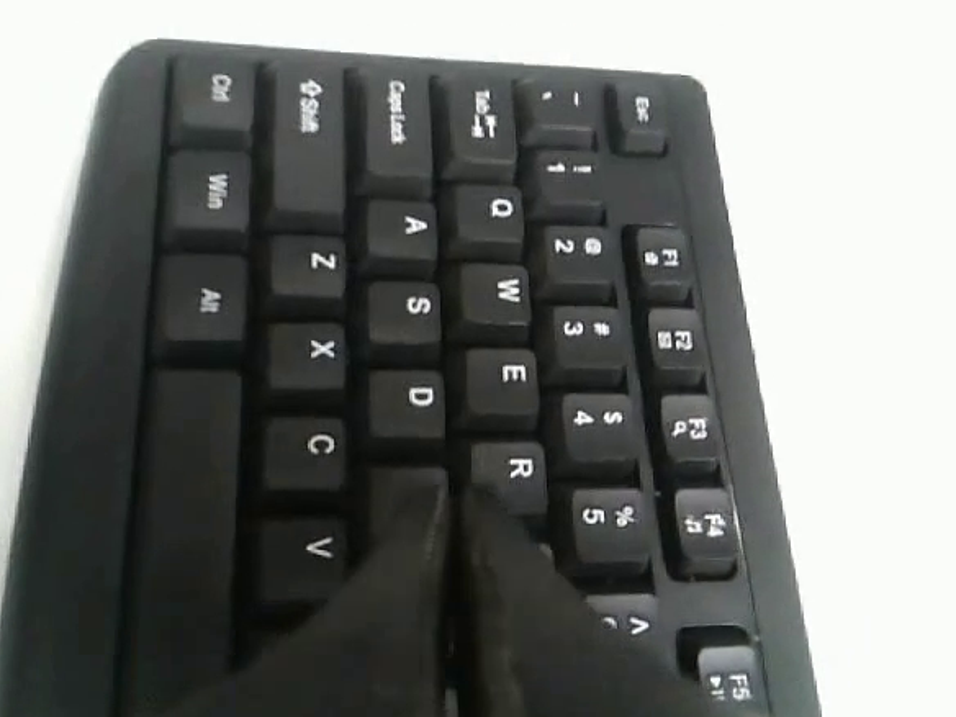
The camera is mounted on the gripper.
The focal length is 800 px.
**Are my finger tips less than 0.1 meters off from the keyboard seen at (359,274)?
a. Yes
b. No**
a.

